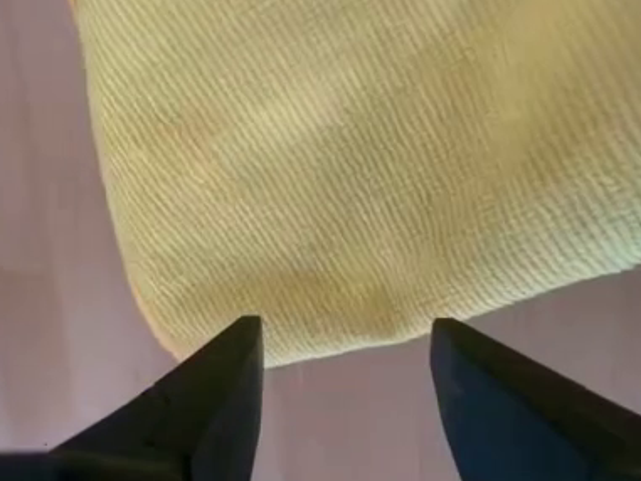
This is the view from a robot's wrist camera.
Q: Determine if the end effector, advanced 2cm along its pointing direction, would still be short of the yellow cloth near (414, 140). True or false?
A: True
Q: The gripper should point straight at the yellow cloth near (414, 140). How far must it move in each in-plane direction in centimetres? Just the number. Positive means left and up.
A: (-2, +4)
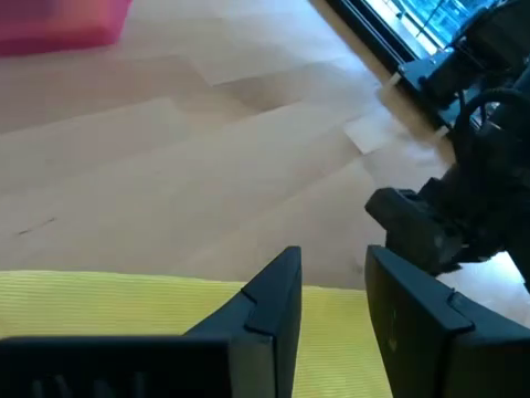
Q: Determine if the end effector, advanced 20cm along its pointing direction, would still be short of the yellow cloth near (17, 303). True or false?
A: False
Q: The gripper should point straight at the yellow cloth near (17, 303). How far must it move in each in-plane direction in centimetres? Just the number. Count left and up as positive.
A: (+17, -7)
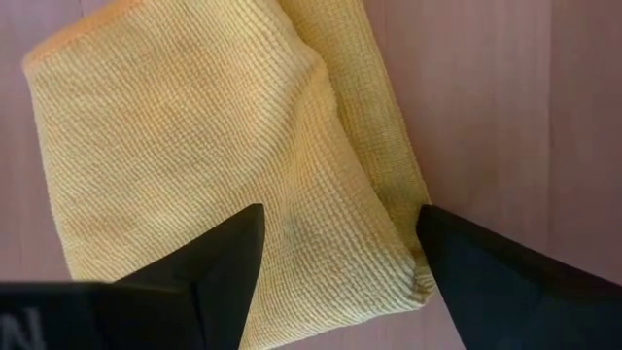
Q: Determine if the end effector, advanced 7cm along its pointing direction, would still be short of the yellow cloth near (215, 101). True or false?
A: False
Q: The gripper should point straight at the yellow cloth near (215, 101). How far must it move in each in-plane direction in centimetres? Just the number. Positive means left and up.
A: (+5, +4)
